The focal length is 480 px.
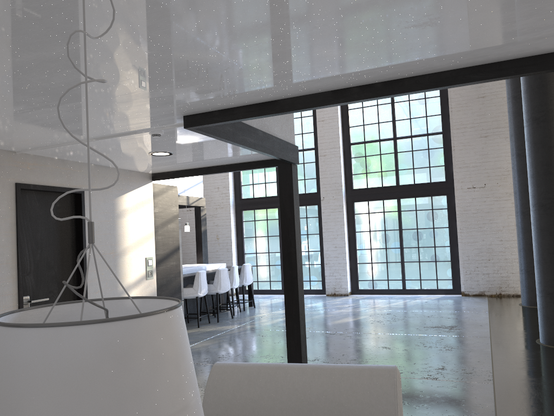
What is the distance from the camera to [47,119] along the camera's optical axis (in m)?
3.11

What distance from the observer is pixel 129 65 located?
2.24 meters

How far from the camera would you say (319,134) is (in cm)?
1159

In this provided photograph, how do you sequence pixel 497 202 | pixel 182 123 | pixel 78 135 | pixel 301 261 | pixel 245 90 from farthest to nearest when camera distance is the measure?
pixel 497 202
pixel 301 261
pixel 78 135
pixel 182 123
pixel 245 90

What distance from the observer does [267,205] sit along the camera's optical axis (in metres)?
12.4

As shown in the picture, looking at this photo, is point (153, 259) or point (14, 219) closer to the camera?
point (14, 219)

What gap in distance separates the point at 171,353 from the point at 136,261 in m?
4.76

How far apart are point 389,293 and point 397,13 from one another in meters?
9.85

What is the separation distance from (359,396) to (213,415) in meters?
0.73

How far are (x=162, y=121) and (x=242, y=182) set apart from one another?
945 centimetres

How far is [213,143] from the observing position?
13.6ft

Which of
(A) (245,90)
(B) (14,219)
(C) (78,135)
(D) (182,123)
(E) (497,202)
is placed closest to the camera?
(A) (245,90)

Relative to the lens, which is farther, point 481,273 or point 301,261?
point 481,273

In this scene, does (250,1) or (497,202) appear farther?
(497,202)

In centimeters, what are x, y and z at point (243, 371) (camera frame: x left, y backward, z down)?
(18, -253, 82)

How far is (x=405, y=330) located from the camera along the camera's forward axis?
276 inches

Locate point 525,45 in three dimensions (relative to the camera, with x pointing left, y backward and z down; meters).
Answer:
(-1.16, -2.24, -0.79)

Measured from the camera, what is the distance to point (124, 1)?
1646 millimetres

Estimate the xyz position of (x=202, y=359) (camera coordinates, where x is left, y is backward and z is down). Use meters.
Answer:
(0.92, -5.87, 1.77)

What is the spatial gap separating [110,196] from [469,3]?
4.15 meters

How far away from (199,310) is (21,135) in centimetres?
609

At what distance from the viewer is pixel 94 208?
4.85 m

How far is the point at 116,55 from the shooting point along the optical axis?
211 centimetres
